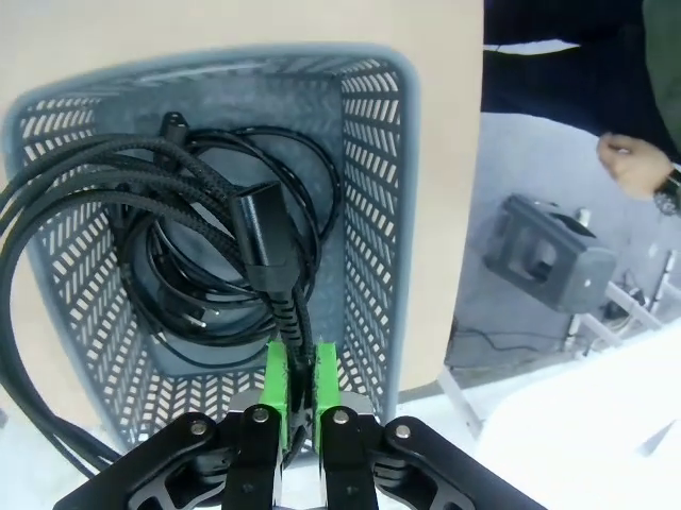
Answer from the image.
the surface at (251, 360) observed depth: 14.9 inches
depth of the surface at (83, 83): 5.5 inches
the surface at (332, 157) depth: 12.2 inches
true distance the surface at (37, 364) to the surface at (578, 174): 69.6 inches
direct distance the surface at (251, 360)–the surface at (136, 43): 12.3 inches
true distance the surface at (611, 194) to the surface at (83, 83): 76.3 inches
depth gap the surface at (578, 174) vs the surface at (136, 43): 45.1 inches
